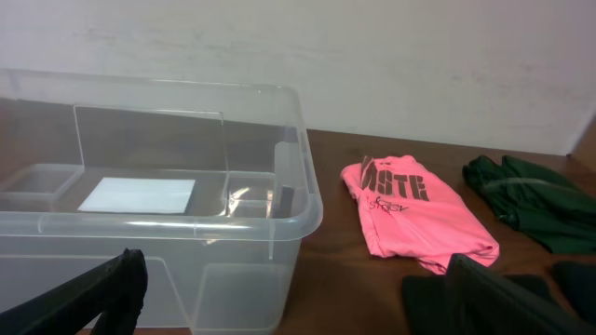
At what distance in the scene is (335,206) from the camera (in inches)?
16.21

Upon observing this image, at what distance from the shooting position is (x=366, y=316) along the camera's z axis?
27.2 centimetres

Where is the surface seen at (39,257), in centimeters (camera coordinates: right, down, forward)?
(-14.8, 5.3, 17.3)

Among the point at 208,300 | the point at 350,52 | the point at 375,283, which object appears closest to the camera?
the point at 208,300

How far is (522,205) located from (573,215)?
0.179ft

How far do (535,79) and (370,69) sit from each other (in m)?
0.302

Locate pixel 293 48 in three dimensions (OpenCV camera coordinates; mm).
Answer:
(-3, -212, 545)

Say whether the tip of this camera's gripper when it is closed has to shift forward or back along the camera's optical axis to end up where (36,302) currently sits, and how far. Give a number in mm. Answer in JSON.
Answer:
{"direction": "back", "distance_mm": 33}

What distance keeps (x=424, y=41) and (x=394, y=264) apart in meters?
0.403

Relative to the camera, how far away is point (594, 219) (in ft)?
1.229

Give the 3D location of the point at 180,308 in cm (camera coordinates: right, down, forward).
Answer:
(-8.3, 10.3, 21.7)

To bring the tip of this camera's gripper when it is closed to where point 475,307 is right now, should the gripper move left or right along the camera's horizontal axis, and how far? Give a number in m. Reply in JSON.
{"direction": "right", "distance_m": 0.049}

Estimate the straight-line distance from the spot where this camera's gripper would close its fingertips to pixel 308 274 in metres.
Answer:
0.226

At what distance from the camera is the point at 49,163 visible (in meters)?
0.421

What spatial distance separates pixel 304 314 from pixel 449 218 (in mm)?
202

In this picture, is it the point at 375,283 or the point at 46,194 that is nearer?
the point at 375,283

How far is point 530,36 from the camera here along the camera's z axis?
20.31 inches

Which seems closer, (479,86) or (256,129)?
(256,129)

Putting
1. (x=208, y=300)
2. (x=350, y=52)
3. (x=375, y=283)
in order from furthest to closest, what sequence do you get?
(x=350, y=52) > (x=375, y=283) > (x=208, y=300)

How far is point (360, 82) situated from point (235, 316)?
0.471 meters

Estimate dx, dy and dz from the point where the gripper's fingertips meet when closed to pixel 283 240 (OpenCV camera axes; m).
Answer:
(-0.006, 0.005, 0.068)

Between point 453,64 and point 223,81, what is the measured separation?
0.426 metres

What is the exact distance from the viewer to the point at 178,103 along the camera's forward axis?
382 mm

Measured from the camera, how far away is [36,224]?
0.153 metres

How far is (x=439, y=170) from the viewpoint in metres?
0.520

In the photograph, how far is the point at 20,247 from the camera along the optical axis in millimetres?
168

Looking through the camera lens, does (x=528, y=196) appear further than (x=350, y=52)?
No
